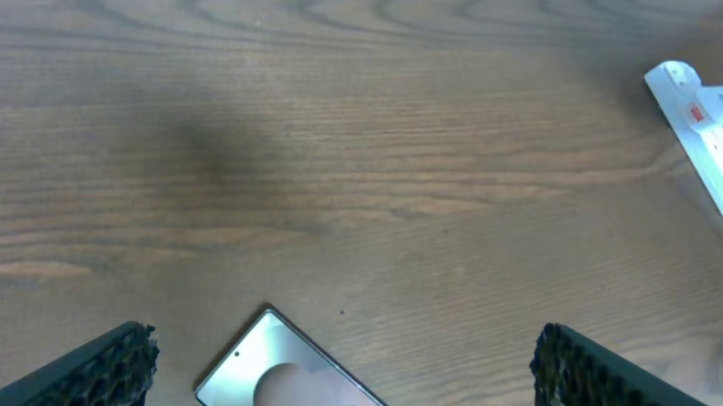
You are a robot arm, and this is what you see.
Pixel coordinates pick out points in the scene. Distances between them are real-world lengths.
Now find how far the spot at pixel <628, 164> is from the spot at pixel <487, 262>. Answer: 24.0 cm
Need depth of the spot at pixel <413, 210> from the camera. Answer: 38.7 cm
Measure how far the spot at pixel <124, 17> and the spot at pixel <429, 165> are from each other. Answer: 31.7 cm
